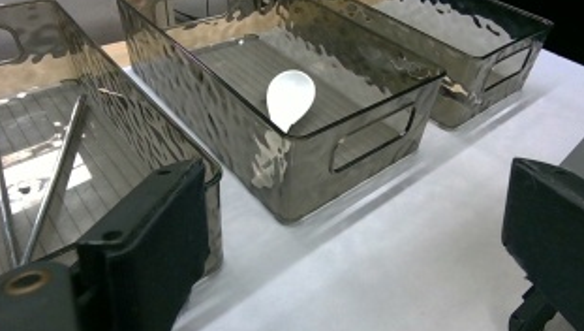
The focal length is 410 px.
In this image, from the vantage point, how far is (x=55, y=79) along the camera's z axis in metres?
0.377

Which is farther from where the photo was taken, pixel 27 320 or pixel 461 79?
pixel 461 79

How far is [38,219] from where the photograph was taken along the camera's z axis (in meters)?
0.265

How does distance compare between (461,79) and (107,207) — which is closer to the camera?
(107,207)

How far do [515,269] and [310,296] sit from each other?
138 mm

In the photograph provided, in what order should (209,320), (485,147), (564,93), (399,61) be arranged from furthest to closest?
(564,93)
(485,147)
(399,61)
(209,320)

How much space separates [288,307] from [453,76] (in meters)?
0.238

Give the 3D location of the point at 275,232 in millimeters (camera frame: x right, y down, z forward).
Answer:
(-10, 44, 273)

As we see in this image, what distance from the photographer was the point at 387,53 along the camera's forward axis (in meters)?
0.336

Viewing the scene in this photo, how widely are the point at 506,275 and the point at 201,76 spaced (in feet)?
0.798

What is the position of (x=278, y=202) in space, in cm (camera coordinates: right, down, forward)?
(-0.8, 2.4, 26.7)

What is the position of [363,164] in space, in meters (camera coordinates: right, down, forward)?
(0.052, -0.001, 0.292)

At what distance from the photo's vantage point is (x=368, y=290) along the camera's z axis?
245 mm

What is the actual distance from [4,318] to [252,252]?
20.5cm

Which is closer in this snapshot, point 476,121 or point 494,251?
point 494,251

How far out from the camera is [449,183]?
12.51 inches

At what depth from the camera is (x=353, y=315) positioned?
0.764 feet

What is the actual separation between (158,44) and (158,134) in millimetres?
108

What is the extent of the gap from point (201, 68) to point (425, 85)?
0.513ft

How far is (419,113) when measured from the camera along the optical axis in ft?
0.999

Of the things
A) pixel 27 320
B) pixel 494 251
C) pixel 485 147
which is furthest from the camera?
pixel 485 147

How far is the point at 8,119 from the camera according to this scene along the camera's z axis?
0.341 meters

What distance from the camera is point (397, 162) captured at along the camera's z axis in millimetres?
333
